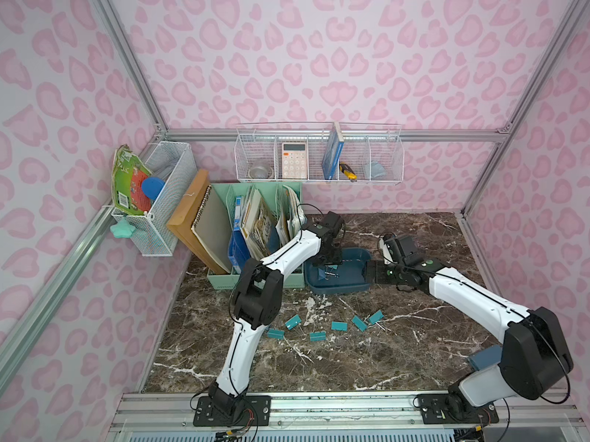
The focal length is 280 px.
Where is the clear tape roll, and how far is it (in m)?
(258, 171), 0.978 m
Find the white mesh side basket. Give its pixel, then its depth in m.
(156, 234), 0.746 m
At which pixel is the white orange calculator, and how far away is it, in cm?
(295, 165), 95.8 cm
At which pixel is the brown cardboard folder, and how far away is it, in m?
(181, 224), 0.750 m
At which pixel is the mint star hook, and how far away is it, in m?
(121, 229), 0.637 m
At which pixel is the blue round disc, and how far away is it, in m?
(151, 186), 0.769 m
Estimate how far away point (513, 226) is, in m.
0.993
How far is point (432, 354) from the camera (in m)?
0.847
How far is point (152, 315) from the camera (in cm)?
92.5
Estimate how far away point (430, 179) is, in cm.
114.8
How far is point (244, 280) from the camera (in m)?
0.593
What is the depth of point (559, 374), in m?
0.445
